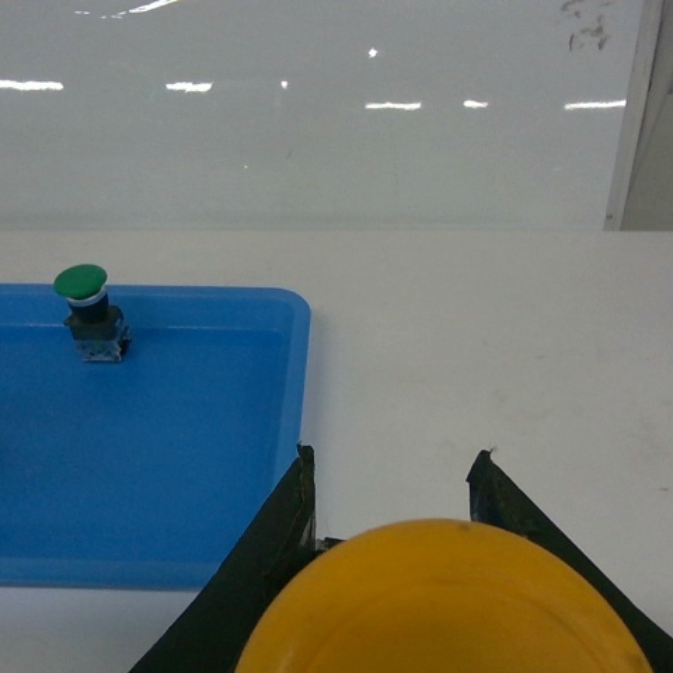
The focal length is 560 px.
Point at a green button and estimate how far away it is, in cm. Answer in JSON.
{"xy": [80, 281], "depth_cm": 41.1}
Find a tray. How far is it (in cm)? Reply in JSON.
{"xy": [111, 476], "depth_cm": 37.6}
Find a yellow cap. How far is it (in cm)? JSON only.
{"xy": [435, 595], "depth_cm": 6.5}
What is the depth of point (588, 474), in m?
0.387
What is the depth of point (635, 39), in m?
0.566
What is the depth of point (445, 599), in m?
0.065
